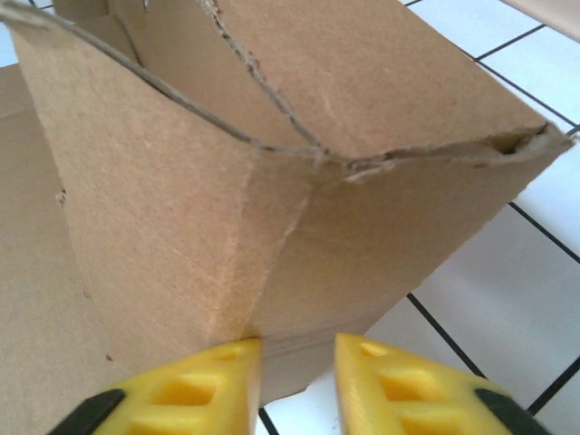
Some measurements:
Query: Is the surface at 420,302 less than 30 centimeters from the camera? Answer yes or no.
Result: Yes
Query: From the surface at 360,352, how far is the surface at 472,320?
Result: ~14.5 centimeters
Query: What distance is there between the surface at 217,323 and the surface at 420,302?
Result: ~14.9 centimeters
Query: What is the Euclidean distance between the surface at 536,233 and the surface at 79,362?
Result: ~26.9 centimeters
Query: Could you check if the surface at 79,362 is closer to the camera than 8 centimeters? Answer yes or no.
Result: No
